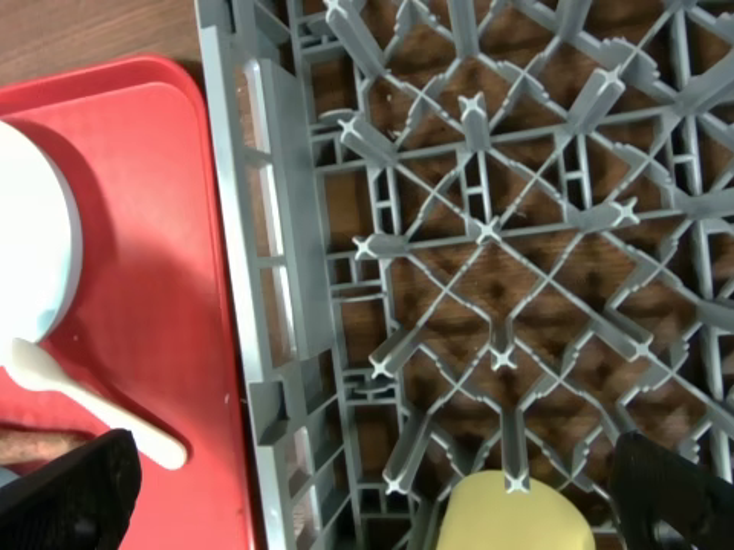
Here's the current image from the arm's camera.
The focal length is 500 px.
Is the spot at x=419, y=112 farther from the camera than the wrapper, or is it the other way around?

I'd need a view that shows the wrapper, and this one doesn't.

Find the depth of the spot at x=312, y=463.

The spot at x=312, y=463 is at a depth of 261 millimeters.

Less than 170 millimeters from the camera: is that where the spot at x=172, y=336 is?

No

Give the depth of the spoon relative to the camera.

In camera coordinates, the spoon has a depth of 352 millimeters.

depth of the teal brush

There isn't a teal brush in this view.

